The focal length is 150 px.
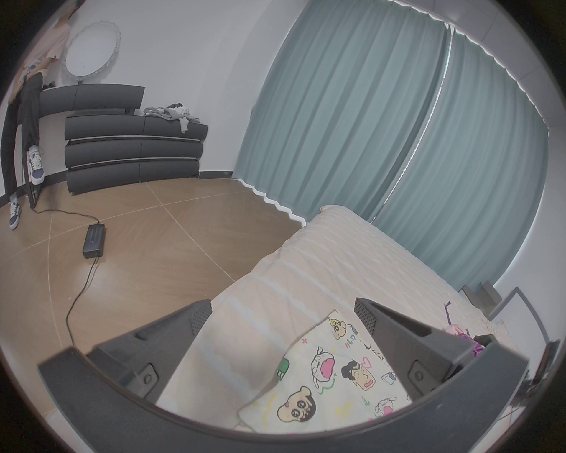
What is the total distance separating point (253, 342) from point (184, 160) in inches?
62.58

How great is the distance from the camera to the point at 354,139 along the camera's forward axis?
1128 mm

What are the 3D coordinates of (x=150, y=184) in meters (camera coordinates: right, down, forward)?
(-1.116, -0.355, 1.015)

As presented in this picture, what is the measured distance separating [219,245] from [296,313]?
73.7 cm

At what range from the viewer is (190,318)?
6.7cm

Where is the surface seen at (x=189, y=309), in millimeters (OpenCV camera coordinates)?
(-54, 48, 73)

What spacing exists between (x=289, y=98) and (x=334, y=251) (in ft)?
5.158

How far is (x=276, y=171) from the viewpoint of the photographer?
157.9 centimetres

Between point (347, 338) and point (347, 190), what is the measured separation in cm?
128.7

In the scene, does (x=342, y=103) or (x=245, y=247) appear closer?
(x=245, y=247)

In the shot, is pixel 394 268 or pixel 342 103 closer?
pixel 394 268

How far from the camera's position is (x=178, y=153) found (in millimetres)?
1118

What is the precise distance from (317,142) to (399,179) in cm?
78.4

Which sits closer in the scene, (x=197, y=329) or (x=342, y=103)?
(x=197, y=329)

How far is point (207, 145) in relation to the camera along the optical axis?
1.310 m

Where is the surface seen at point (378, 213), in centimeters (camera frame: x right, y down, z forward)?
(82.3, -10.5, 118.3)

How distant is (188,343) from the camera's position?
0.063 metres

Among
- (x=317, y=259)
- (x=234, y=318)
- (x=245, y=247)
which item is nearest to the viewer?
(x=234, y=318)

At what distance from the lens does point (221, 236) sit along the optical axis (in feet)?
3.030

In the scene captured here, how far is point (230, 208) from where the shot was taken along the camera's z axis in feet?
4.060

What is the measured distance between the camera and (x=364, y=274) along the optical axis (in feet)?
1.321

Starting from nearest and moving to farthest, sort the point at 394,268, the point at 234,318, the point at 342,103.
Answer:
the point at 234,318 < the point at 394,268 < the point at 342,103

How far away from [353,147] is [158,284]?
5.237ft
